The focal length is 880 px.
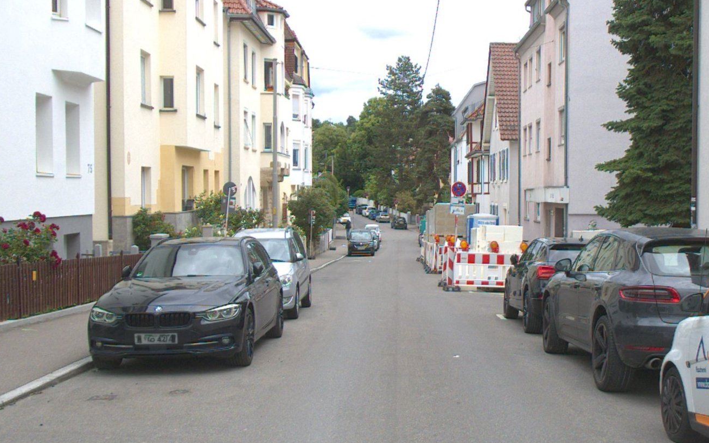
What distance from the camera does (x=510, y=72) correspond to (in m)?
49.2

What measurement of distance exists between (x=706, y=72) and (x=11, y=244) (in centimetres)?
1254

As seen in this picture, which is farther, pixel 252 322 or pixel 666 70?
pixel 666 70

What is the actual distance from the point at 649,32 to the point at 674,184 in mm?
3829

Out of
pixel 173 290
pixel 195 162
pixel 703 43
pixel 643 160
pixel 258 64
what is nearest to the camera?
pixel 173 290

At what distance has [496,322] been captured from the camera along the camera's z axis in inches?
611

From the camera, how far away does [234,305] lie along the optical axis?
9989 mm

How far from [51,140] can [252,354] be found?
11.1m

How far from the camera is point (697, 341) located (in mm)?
6321

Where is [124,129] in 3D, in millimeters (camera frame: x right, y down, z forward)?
(-6745, -2572, 26340)

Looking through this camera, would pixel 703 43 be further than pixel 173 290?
Yes

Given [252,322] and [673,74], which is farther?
[673,74]

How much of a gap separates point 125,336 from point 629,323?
17.4ft

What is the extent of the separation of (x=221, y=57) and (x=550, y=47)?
13.8m

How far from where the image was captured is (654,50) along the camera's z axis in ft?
75.7

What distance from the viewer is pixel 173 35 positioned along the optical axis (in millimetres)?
29956

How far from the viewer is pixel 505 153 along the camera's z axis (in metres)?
48.3

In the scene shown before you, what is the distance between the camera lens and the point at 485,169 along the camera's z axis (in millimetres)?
62875

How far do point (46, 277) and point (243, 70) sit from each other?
2909 cm

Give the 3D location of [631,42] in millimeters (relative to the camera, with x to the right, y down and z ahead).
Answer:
(7287, -4508, 22653)

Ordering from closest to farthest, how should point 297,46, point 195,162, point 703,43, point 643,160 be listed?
1. point 703,43
2. point 643,160
3. point 195,162
4. point 297,46

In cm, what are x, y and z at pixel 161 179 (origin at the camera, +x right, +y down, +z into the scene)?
(-648, -136, 3005)

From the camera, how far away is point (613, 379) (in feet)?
27.7
